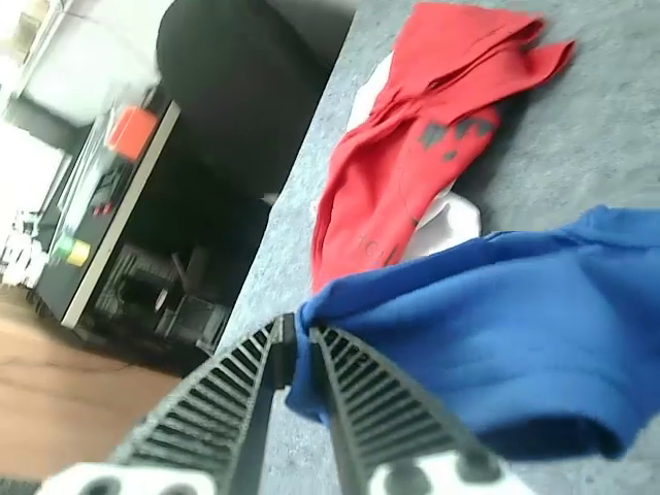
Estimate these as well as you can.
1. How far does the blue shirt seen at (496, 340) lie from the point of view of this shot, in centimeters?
13.2 cm.
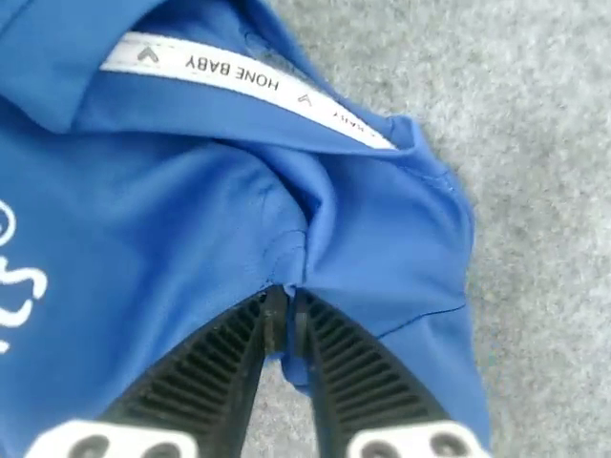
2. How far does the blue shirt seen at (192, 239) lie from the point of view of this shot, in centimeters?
13.6 cm.
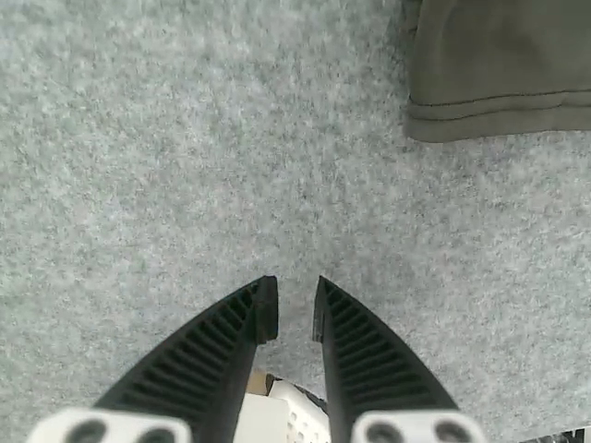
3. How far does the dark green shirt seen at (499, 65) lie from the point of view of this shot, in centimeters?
17.8 cm.
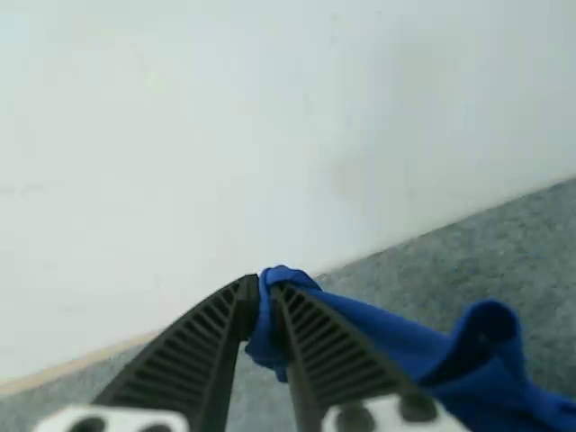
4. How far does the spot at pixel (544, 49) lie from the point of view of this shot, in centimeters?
25.5 cm.
